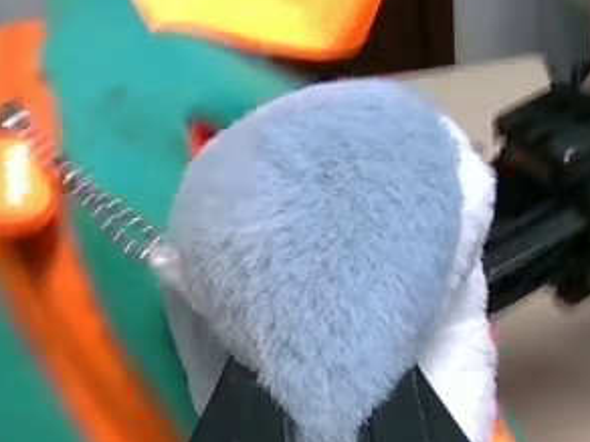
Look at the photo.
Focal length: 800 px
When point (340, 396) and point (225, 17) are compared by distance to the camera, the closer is point (340, 396).
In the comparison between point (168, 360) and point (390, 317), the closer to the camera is point (390, 317).
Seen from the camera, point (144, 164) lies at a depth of 18.2cm.
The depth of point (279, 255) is 11.6cm.
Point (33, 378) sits 18.0cm from the camera.
